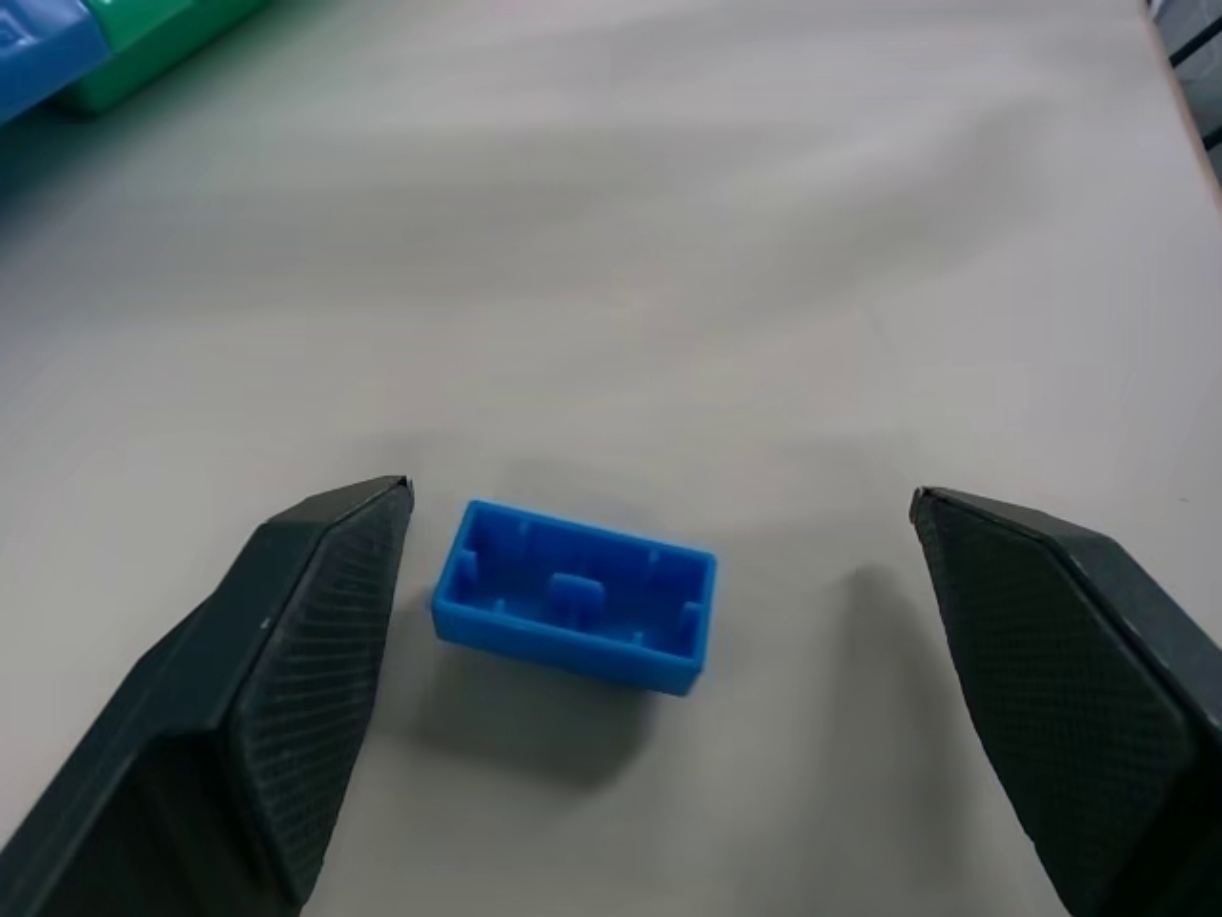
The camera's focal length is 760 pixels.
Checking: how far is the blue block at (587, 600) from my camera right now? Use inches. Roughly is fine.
3 inches
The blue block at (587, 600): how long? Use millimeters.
29 millimeters
